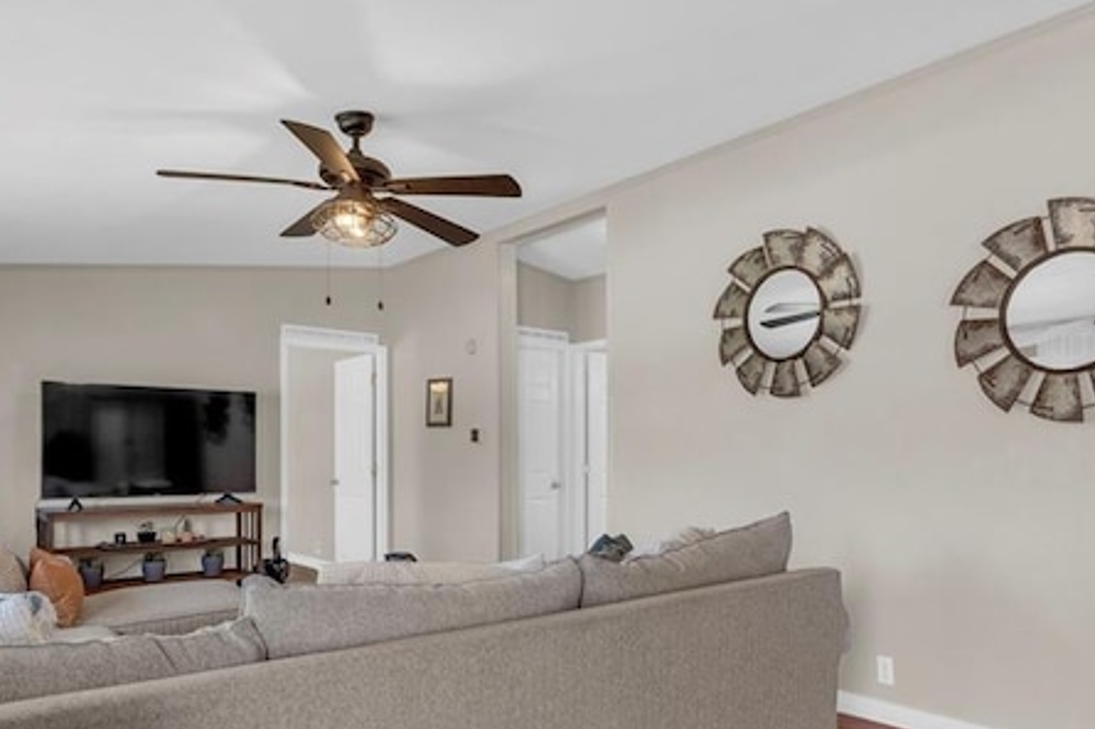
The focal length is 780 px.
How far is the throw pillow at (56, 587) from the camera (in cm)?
318.6
